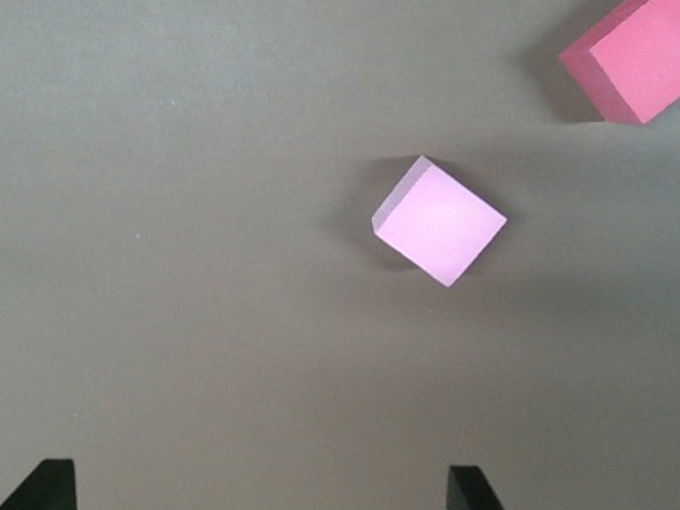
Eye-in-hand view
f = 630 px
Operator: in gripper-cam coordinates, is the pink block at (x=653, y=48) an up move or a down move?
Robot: Up.
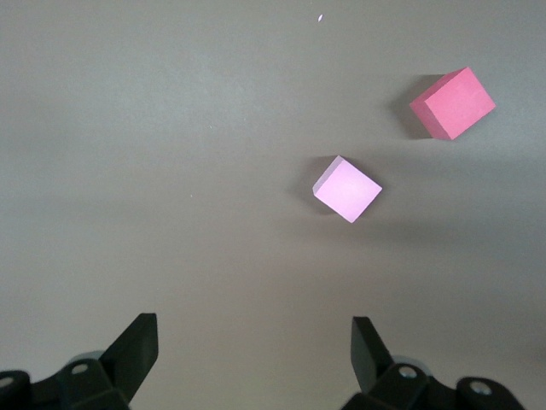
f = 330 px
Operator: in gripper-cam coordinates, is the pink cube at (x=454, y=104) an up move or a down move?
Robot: Up.
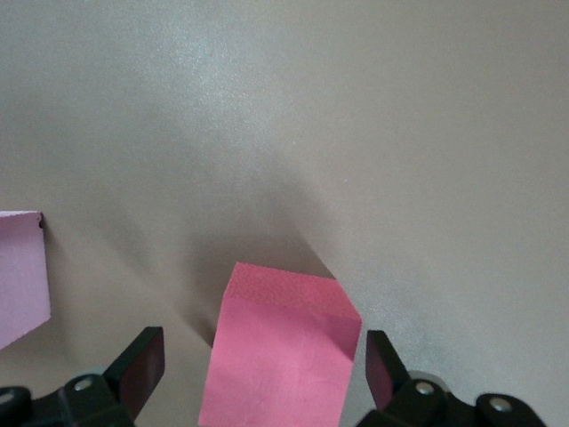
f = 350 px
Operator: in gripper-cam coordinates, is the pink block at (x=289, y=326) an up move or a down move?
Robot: Up.
